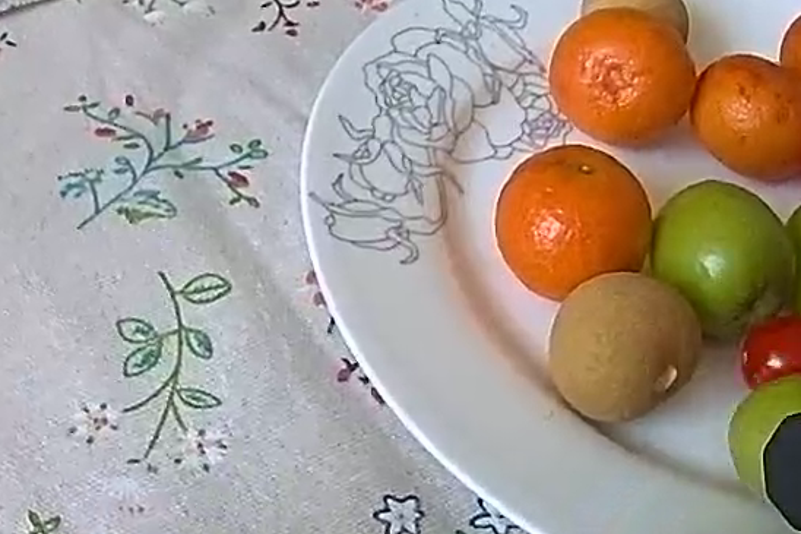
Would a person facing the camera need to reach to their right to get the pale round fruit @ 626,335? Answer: No.
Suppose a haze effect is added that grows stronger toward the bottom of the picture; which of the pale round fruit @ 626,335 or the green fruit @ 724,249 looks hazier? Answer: The pale round fruit.
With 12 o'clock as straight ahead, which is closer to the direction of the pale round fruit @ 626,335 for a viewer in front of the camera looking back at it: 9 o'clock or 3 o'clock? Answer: 9 o'clock.
